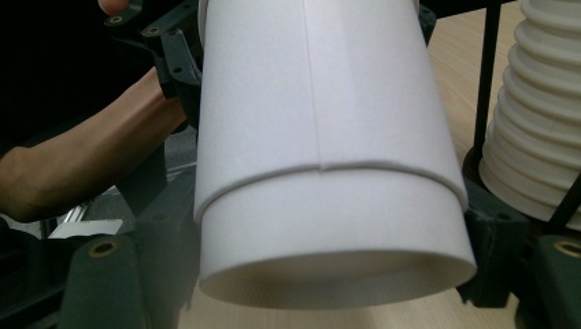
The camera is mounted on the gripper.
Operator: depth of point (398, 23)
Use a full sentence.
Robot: Point (398, 23) sits 7.1 cm from the camera.
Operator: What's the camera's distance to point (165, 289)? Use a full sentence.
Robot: The distance from the camera to point (165, 289) is 6.2 cm.
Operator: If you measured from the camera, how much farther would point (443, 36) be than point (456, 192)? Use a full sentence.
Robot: Compared with point (456, 192), point (443, 36) is farther from the lens by 35.9 cm.
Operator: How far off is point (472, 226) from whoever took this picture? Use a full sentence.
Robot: The camera is separated from point (472, 226) by 7.0 cm.
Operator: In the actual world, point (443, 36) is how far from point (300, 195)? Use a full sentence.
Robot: The actual distance between point (443, 36) and point (300, 195) is close to 47.0 cm.
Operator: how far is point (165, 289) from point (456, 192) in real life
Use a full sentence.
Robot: Going straight from point (456, 192) to point (165, 289) covers 6.5 cm.
